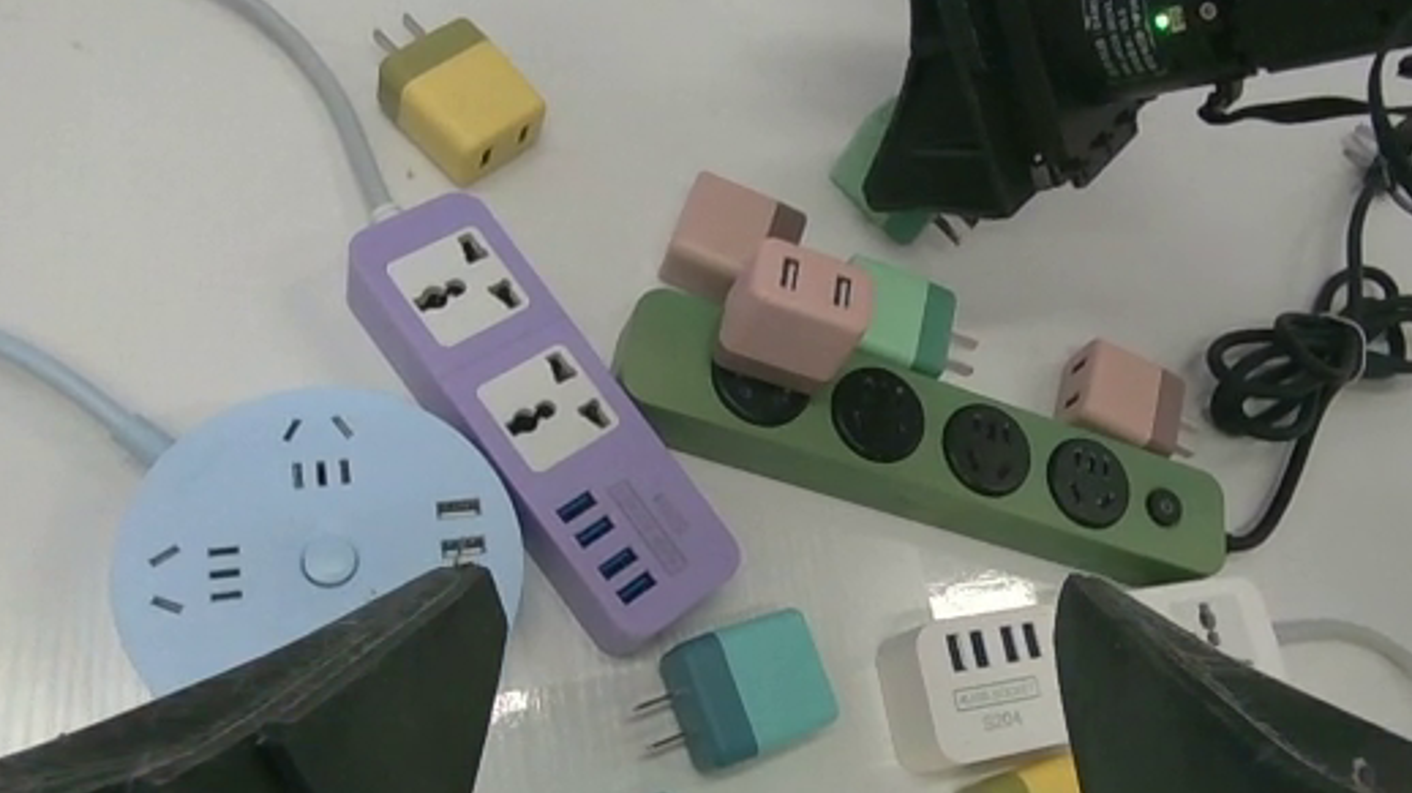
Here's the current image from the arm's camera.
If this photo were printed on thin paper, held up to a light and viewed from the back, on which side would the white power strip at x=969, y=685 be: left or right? left
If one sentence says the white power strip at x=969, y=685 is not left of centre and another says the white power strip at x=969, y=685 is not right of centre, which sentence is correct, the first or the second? the first
